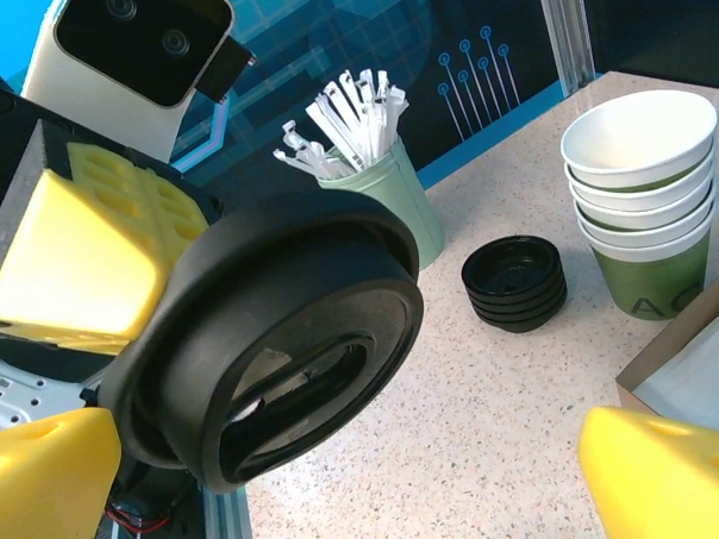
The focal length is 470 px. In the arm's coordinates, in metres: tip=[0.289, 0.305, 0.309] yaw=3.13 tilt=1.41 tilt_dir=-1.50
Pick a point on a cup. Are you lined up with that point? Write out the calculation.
Cup: at (654, 282)
Where the gripper would land if lowered straight down: below the image
Gap right in the image ≈ 0.146 m
Gap up in the image ≈ 0.210 m
Image right, in the arm's axes = (cos(yaw), sin(yaw)) = (cos(3.13), sin(3.13)) = (-1.000, 0.012)
Image up, in the arm's axes = (-sin(yaw), cos(yaw)) = (-0.012, -1.000)
Move = gap right × image right + gap up × image up = 0.146 × (-1.000, 0.012) + 0.210 × (-0.012, -1.000) = (-0.149, -0.208) m
Goal = tip + move = (0.289, 0.305) + (-0.149, -0.208) = (0.140, 0.097) m
Length of the move = √((-0.149)² + (-0.208)²) = 0.256 m
Lined up (within 0.02 m)? 0.256 ≥ 0.02, so no
